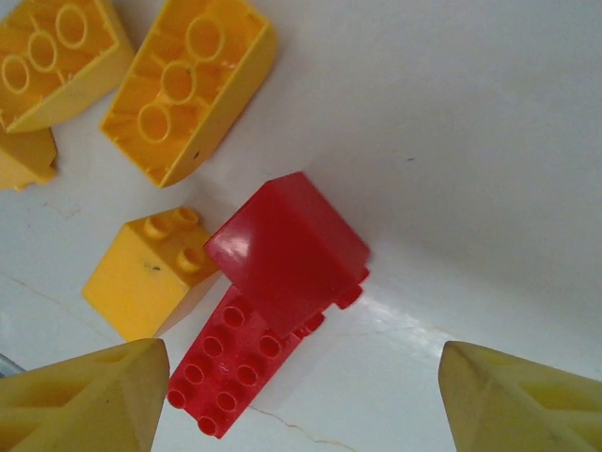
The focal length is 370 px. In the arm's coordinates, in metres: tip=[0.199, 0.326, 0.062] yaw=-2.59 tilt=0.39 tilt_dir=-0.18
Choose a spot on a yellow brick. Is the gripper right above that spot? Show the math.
Yellow brick: pixel (146, 273)
Going straight down, the gripper lands at: (323, 323)
Error right in the picture ~ -0.061 m
Error up in the picture ~ 0.010 m
Picture right, in the arm's axes = (cos(yaw), sin(yaw)) = (cos(-2.59), sin(-2.59)) = (-0.852, -0.524)
Picture up, in the arm's axes = (-sin(yaw), cos(yaw)) = (0.524, -0.852)
Move = error right * picture right + error up * picture up = -0.061 * (-0.852, -0.524) + 0.010 * (0.524, -0.852) = (0.057, 0.023) m
New position = tip + move = (0.199, 0.326) + (0.057, 0.023) = (0.256, 0.349) m
Distance to move = sqrt(0.057**2 + 0.023**2) = 0.061 m
Lined up (within 0.02 m)? 0.061 >= 0.02, so no
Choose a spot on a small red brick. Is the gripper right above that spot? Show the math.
Small red brick: pixel (287, 249)
Going straight down, the gripper lands at: (323, 323)
Error right in the picture ~ -0.010 m
Error up in the picture ~ 0.024 m
Picture right, in the arm's axes = (cos(yaw), sin(yaw)) = (cos(-2.59), sin(-2.59)) = (-0.852, -0.524)
Picture up, in the arm's axes = (-sin(yaw), cos(yaw)) = (0.524, -0.852)
Move = error right * picture right + error up * picture up = -0.010 * (-0.852, -0.524) + 0.024 * (0.524, -0.852) = (0.021, -0.015) m
New position = tip + move = (0.199, 0.326) + (0.021, -0.015) = (0.220, 0.311) m
Distance to move = sqrt(0.021**2 + (-0.015)**2) = 0.026 m
Lined up (within 0.02 m)? 0.026 >= 0.02, so no
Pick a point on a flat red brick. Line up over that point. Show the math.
Flat red brick: pixel (227, 372)
Going straight down, the gripper lands at: (323, 323)
Error right in the picture ~ -0.039 m
Error up in the picture ~ -0.030 m
Picture right, in the arm's axes = (cos(yaw), sin(yaw)) = (cos(-2.59), sin(-2.59)) = (-0.852, -0.524)
Picture up, in the arm's axes = (-sin(yaw), cos(yaw)) = (0.524, -0.852)
Move = error right * picture right + error up * picture up = -0.039 * (-0.852, -0.524) + (-0.030) * (0.524, -0.852) = (0.018, 0.046) m
New position = tip + move = (0.199, 0.326) + (0.018, 0.046) = (0.217, 0.372) m
Distance to move = sqrt(0.018**2 + 0.046**2) = 0.049 m
Already lined up (within 0.02 m)? 0.049 >= 0.02, so no
